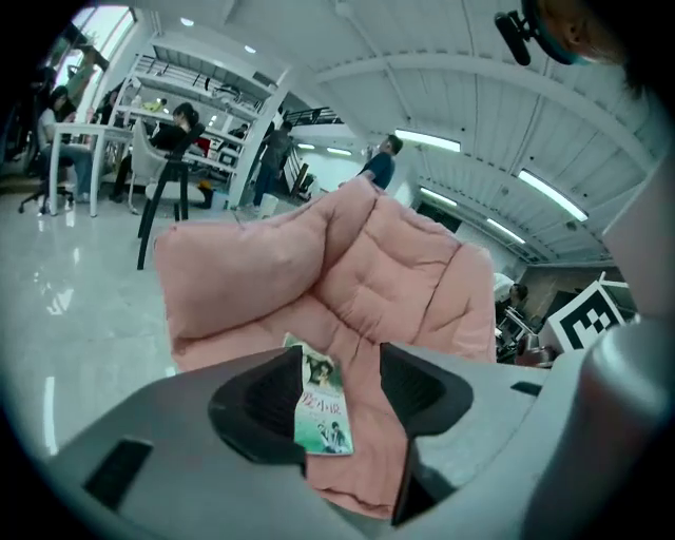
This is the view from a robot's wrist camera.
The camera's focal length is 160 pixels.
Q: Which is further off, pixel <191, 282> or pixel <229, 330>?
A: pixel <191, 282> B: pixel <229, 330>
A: B
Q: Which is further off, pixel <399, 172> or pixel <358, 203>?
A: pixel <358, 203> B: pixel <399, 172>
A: B
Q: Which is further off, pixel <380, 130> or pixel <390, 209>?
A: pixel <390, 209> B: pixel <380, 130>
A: B
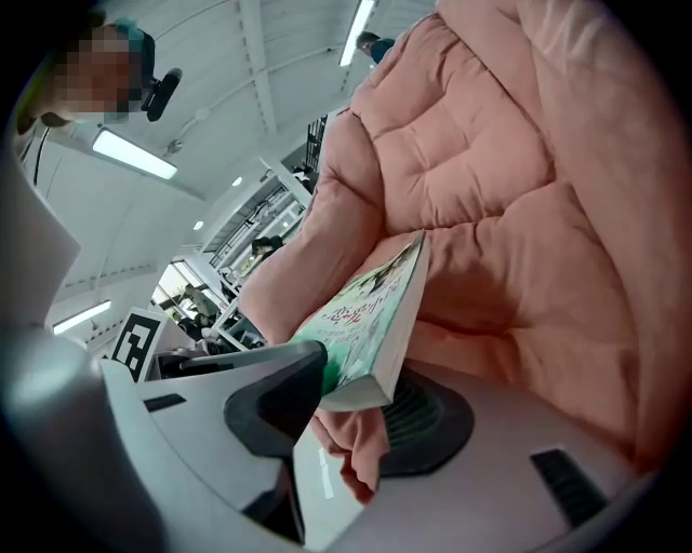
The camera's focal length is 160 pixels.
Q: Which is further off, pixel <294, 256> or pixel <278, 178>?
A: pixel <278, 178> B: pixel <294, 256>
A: A
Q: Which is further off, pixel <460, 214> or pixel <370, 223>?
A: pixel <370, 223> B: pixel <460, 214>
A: A
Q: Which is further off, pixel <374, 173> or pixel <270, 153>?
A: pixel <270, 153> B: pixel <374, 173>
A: A
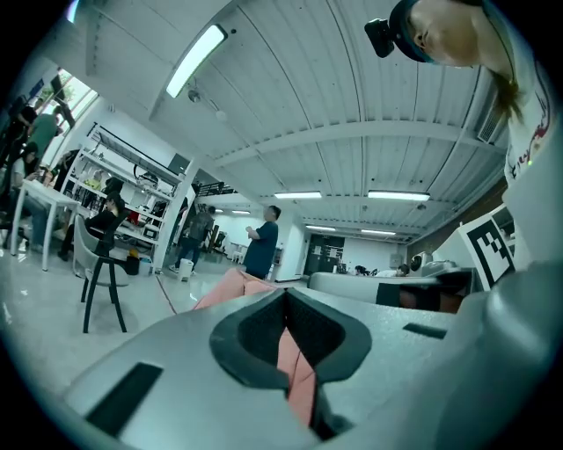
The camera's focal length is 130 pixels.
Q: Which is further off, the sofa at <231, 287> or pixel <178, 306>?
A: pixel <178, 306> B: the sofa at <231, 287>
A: A
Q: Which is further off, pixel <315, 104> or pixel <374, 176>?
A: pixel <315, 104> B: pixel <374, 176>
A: B
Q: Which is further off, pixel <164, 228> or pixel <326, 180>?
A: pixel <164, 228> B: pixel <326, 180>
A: B
